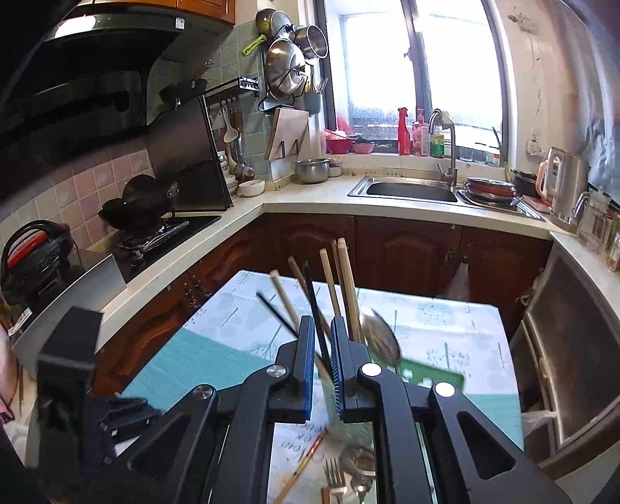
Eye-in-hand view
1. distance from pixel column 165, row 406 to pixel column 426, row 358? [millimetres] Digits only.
468
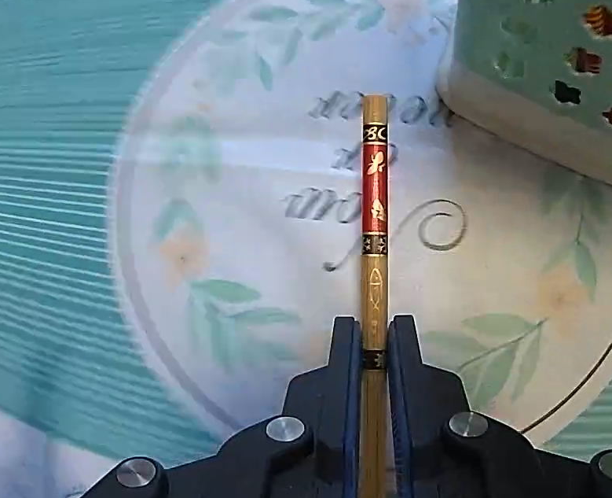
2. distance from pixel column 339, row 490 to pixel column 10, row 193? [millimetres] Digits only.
153
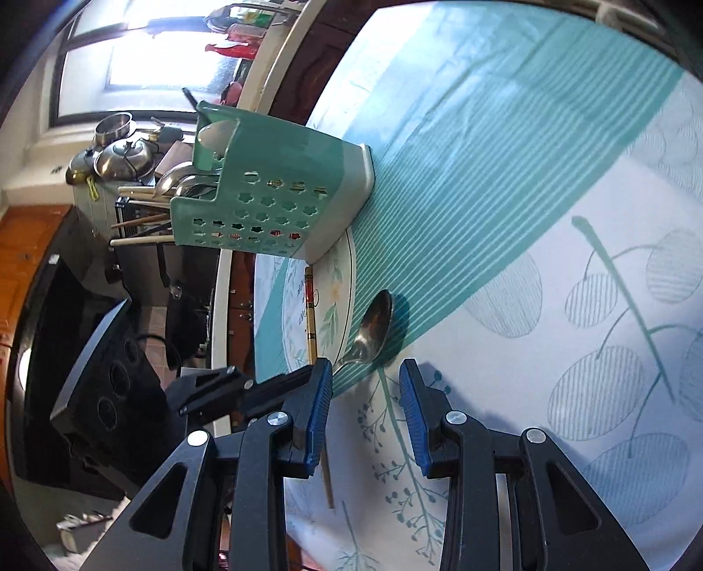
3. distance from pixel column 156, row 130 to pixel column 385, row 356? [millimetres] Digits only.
1961
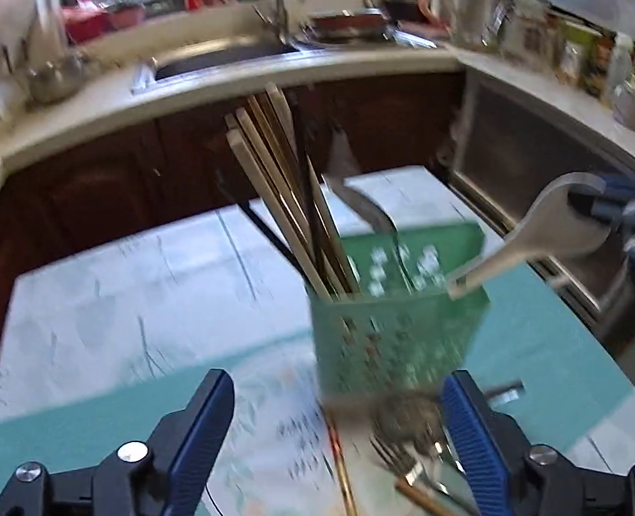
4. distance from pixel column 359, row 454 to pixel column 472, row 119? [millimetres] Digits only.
941
